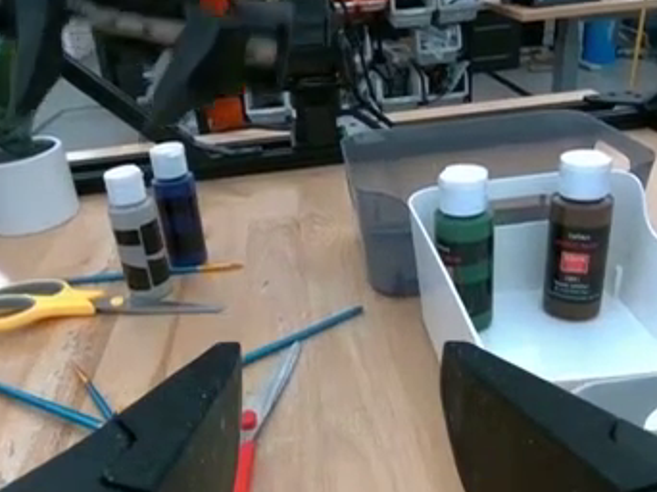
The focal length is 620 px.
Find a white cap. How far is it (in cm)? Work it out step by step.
Pixel: (462, 177)
Endpoints: (462, 164), (462, 216)
Size in the image = 216 − 164 = 52 px
Actual size ≈ 3.0 cm
Distance from the camera = focal length × actual size / size in the image = 620 × 3.0 / 52 = 35.8 cm
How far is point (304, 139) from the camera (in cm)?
69.5
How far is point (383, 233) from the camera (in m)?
0.417
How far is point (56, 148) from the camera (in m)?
0.624
